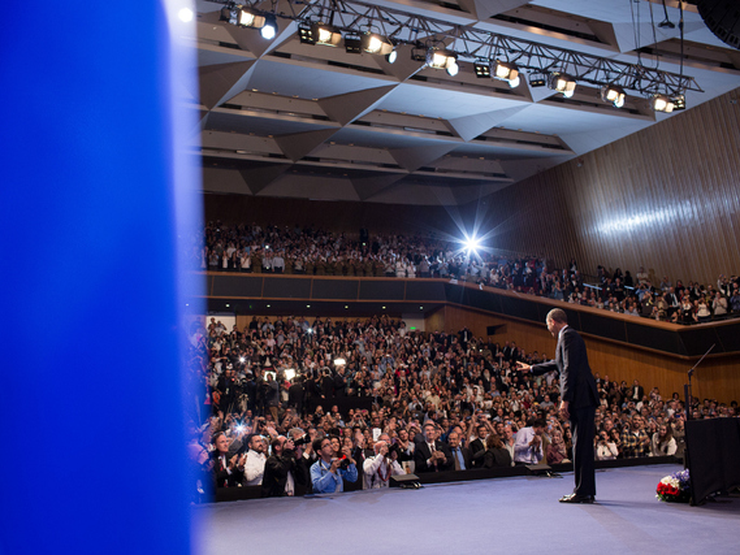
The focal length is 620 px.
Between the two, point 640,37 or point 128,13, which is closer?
point 128,13

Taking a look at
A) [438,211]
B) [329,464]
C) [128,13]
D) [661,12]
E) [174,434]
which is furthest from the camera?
[438,211]

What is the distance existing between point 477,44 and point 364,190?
11.0m

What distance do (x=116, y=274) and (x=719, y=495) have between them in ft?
14.2

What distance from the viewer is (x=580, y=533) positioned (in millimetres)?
3276

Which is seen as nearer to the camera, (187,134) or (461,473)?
(461,473)

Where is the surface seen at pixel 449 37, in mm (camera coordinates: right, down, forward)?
(1618, -4919, 12712)

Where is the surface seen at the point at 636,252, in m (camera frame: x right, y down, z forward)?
(7.84, -0.73, 18.48)

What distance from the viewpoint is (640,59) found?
1387cm

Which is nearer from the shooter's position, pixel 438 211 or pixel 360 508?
pixel 360 508

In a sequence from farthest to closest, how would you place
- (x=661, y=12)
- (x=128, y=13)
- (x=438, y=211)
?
1. (x=438, y=211)
2. (x=661, y=12)
3. (x=128, y=13)

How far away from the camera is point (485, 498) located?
4614mm

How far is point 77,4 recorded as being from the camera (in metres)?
3.37

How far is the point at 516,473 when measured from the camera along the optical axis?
618 cm

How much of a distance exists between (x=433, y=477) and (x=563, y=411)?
1882 mm

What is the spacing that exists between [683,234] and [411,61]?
8850 mm

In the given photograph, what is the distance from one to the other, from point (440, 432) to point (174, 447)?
18.0ft

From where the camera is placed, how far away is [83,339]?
304cm

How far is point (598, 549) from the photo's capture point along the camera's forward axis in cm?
294

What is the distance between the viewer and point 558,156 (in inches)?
816

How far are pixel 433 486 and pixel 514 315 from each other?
590 inches

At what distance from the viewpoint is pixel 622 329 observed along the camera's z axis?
16.6 m

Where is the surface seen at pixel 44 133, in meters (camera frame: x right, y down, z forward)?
(-1.60, -0.71, 3.00)
